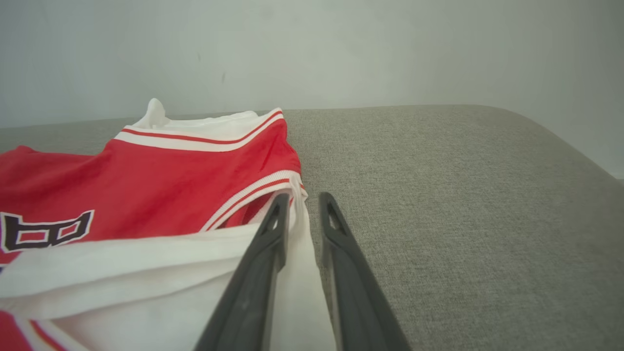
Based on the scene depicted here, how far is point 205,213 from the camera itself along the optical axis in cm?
14.3

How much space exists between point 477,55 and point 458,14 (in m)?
0.079

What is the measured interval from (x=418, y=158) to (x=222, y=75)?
14.37 inches

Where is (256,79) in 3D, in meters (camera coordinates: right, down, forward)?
(-0.098, -0.170, 0.427)

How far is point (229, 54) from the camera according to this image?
0.401 metres

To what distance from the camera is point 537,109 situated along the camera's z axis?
46.2cm

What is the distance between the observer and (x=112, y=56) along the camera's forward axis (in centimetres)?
39.6

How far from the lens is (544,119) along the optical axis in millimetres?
475

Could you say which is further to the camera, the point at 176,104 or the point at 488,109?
the point at 176,104

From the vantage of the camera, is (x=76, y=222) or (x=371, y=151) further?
(x=371, y=151)

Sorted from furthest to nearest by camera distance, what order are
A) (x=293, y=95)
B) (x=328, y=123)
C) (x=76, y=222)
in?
(x=293, y=95) > (x=328, y=123) > (x=76, y=222)

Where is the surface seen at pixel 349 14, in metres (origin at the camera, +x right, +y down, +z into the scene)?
(0.060, -0.249, 0.367)

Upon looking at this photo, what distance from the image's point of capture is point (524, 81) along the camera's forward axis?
43.0 centimetres

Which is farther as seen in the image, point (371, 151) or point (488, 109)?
point (488, 109)

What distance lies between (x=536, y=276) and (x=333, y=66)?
1.266 ft

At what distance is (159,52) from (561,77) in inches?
28.44

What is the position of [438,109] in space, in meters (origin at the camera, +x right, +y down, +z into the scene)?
(0.169, -0.087, 0.317)

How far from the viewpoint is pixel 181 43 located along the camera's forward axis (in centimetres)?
38.8

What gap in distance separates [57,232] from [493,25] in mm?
576

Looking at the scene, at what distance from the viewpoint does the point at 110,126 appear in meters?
0.272

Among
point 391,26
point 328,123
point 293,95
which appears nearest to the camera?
point 328,123

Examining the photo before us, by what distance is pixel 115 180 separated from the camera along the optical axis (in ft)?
0.532

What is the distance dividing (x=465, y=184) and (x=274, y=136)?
151mm
